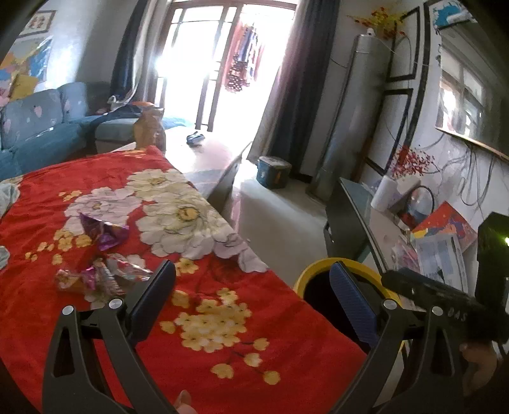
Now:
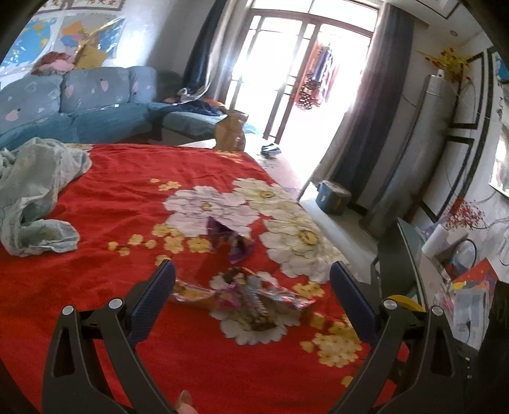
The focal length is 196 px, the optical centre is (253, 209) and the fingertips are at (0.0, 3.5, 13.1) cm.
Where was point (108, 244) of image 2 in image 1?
[25, 254]
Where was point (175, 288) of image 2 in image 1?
[61, 278]
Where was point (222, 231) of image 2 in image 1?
[91, 224]
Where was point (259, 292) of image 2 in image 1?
[117, 273]
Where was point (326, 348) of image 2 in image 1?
[191, 329]
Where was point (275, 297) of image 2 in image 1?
[128, 276]
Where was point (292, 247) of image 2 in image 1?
[166, 226]
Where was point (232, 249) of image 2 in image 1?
[102, 238]
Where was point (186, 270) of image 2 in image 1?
[71, 263]
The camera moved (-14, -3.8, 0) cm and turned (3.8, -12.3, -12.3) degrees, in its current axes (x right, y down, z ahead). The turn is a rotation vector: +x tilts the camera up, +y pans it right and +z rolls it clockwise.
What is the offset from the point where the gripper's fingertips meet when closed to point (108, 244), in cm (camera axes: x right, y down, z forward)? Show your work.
Same point in image 1: (25, 254)
Lens distortion: too large to triangulate
Depth by eye: about 20.2 cm
Right of the camera: about -18.9 cm
Down from the camera: about 4.6 cm
From the fingertips = (right, down, depth) - fingertips = (-18.9, 4.6, 20.2) - (0.0, 3.5, 13.1) = (-18.9, 1.1, 7.1) cm
Between the fingers? no
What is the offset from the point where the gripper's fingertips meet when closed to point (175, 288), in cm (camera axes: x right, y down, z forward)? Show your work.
Same point in image 1: (61, 278)
Lens distortion: too large to triangulate
Depth by eye: about 19.1 cm
Right of the camera: about -8.5 cm
Down from the camera: about 8.7 cm
From the fingertips = (right, down, depth) - fingertips = (-8.5, 8.7, 19.1) - (0.0, 3.5, 13.1) = (-8.5, 5.2, 6.0) cm
Between the fingers? no
